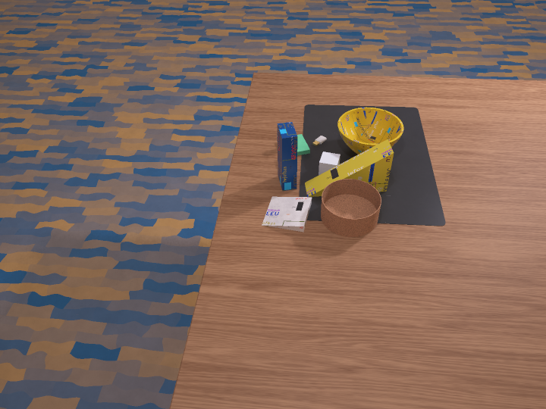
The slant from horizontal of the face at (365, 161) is 31 degrees.
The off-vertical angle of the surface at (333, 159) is 90 degrees.
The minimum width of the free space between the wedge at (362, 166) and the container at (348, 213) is 0.7 cm.
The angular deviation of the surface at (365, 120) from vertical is 30 degrees.
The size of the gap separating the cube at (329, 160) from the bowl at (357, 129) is 3.2 cm.
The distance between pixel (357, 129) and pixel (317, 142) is 10.0 cm.
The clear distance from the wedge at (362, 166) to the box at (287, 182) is 1.9 cm.
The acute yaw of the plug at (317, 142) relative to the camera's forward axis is 42 degrees.
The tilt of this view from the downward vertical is 46 degrees.
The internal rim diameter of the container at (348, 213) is 11.3 cm.
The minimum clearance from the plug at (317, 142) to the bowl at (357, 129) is 5.0 cm.
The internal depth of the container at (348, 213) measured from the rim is 4.2 cm.
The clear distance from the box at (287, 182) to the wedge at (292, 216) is 2.2 cm.
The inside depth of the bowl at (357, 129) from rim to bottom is 6.0 cm.
